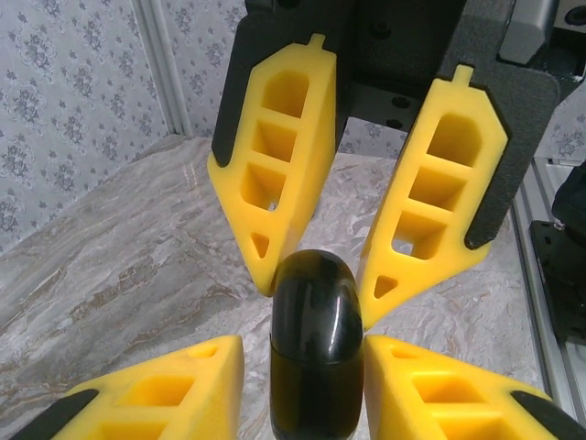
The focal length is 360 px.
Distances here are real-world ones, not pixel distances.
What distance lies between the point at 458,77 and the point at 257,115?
47 mm

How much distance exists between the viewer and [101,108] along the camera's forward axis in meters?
0.682

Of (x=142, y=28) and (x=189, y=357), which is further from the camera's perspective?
(x=142, y=28)

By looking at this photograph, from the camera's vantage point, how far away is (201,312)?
427mm

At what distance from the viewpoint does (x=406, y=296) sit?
86 millimetres

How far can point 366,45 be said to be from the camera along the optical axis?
0.109 meters

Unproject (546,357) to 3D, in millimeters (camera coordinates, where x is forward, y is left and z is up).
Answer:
(360, -252, -139)

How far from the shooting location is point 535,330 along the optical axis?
38.5 centimetres

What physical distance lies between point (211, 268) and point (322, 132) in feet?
1.362

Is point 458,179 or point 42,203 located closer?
point 458,179

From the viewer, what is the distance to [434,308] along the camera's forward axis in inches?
16.29

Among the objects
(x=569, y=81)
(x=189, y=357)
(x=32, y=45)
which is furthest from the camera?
(x=32, y=45)

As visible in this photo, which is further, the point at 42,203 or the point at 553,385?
the point at 42,203

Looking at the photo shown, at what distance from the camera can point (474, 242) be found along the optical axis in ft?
0.266

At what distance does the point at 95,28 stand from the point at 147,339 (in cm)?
57.5

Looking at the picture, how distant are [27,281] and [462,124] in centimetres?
57.8

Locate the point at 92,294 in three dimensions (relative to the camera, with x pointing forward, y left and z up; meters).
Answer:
(0.457, 0.263, -0.095)

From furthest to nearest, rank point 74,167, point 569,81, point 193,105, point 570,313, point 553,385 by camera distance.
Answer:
point 193,105
point 74,167
point 570,313
point 553,385
point 569,81

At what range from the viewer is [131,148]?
0.770 meters

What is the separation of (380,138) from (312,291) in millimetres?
715

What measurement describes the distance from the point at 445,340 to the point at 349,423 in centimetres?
34.7

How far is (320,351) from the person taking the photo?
0.073m

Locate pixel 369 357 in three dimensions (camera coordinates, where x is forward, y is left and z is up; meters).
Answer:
(0.080, -0.016, -0.031)
